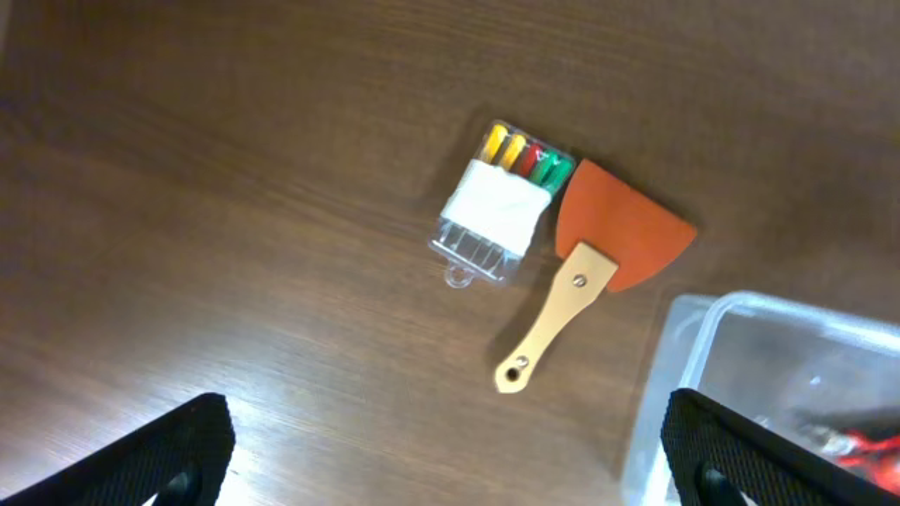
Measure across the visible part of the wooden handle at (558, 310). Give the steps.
Real size: about 12.8 cm
Endpoints: (501, 391), (599, 253)
Apparent size = sqrt((599 - 501)^2 + (391 - 253)^2) = 169 px
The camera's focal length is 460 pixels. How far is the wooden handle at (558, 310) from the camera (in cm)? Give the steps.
Depth = focal length * real size / apparent size = 460 * 12.8 / 169 = 34.8 cm
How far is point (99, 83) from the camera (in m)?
0.421
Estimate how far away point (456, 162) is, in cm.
37.1
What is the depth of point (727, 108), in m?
0.339
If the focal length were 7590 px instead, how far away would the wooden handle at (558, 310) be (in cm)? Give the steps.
Depth = focal length * real size / apparent size = 7590 * 12.8 / 169 = 574.9 cm
